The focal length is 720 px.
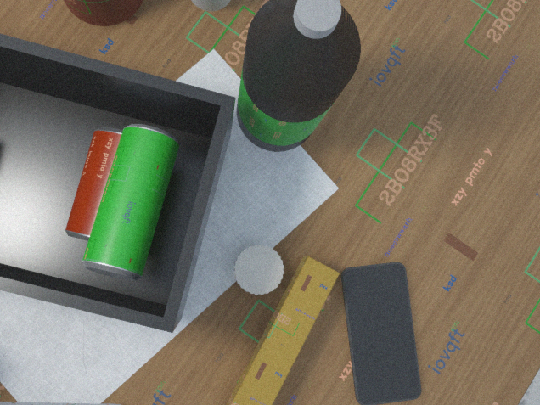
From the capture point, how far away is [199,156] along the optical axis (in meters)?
0.77

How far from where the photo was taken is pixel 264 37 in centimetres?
52.4

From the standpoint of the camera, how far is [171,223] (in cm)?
75.7

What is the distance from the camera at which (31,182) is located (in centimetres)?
75.0

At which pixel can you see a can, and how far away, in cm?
(132, 203), 62.7 cm

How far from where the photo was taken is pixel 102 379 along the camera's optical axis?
2.429ft

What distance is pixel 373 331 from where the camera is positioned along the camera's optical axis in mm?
760

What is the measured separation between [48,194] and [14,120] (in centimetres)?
8.6

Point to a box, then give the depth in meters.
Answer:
(278, 348), 0.713 meters

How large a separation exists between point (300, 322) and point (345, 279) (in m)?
0.08

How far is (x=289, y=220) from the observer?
77.0 cm

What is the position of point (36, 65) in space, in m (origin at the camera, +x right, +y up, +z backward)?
(-0.204, 0.119, -0.633)

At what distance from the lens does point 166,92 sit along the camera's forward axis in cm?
60.8

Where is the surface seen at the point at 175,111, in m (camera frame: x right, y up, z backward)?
(-0.088, 0.085, -0.676)

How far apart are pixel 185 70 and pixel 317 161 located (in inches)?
6.77

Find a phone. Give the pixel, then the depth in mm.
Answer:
(380, 334), 760 mm

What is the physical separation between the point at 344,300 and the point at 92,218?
0.893ft
